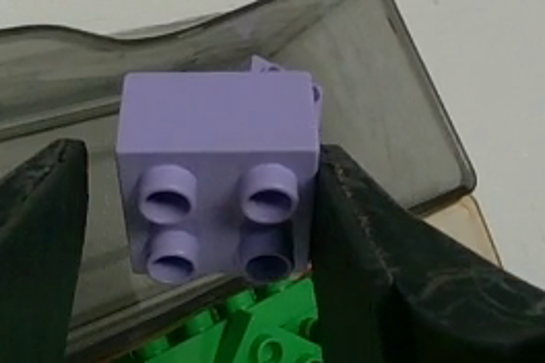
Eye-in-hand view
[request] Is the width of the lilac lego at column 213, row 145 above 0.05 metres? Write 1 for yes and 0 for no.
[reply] 0
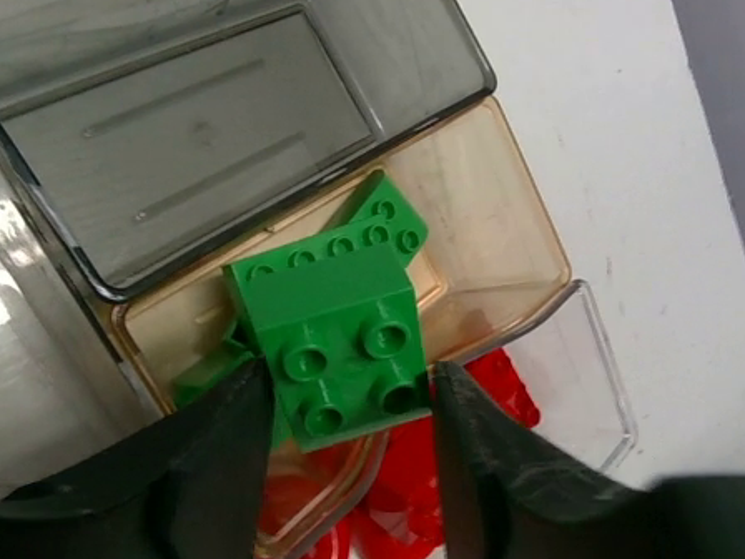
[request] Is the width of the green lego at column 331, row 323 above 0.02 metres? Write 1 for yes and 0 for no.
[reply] 1
